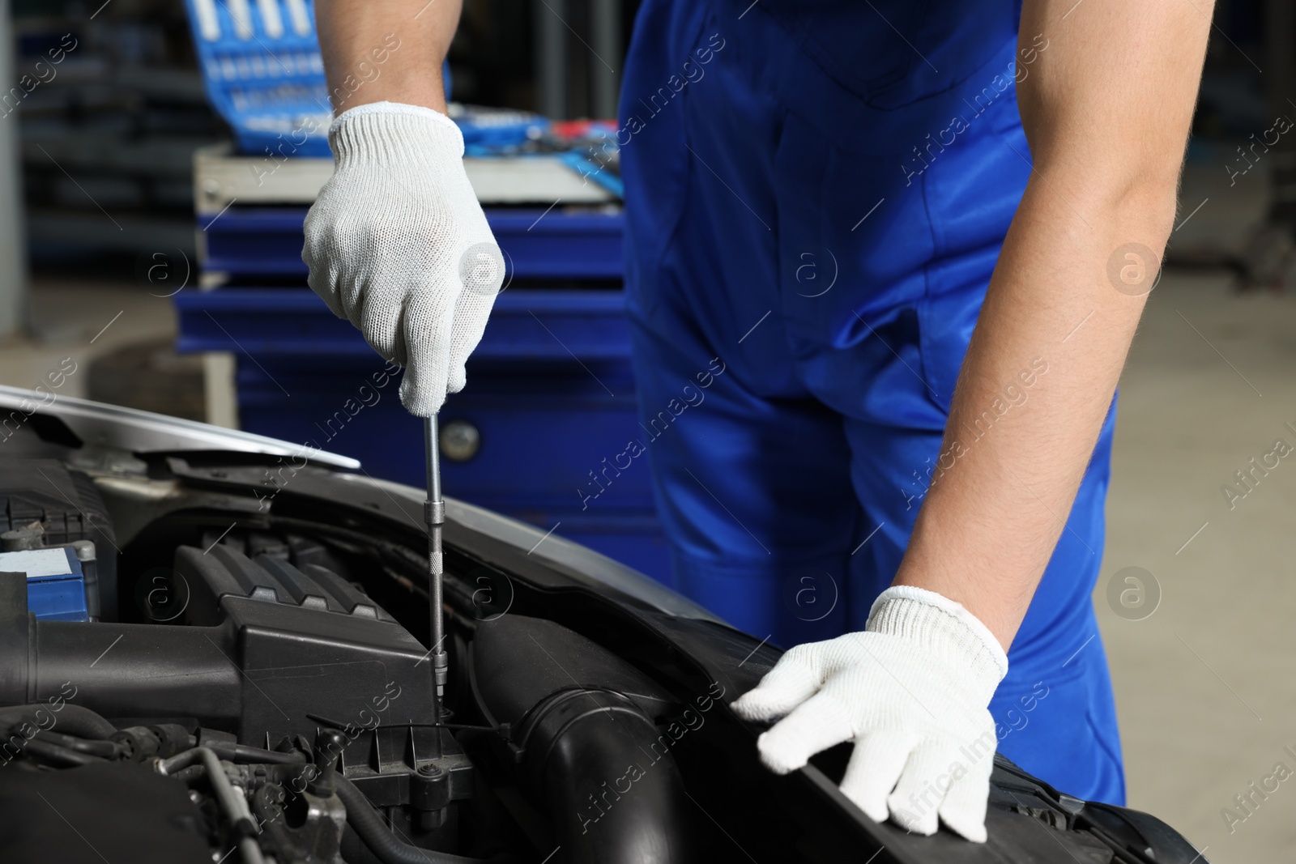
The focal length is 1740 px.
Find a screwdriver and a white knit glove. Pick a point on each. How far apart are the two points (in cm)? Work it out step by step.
Screwdriver: pixel (436, 559), depth ≈ 96.7 cm
White knit glove: pixel (406, 245), depth ≈ 101.3 cm
Offset in the image plane ≈ 18.1 cm
Depth offset = 101.3 - 96.7 = 4.6 cm
Straight-line distance = sqrt(offset in the image plane^2 + depth offset^2) = sqrt(18.1^2 + 4.6^2) = 18.7 cm
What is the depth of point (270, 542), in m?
1.14
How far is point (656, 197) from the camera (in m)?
1.27
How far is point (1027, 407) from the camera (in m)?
0.88
